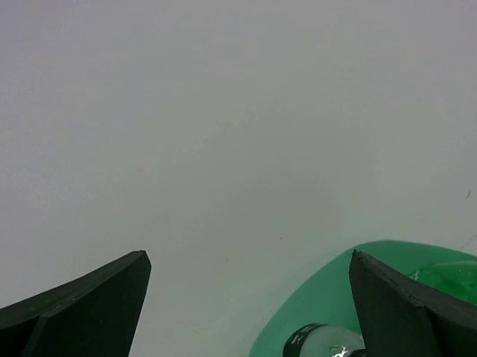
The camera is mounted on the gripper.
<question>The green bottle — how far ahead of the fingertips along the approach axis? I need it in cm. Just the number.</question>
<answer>4.7</answer>
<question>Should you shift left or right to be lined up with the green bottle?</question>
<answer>right</answer>
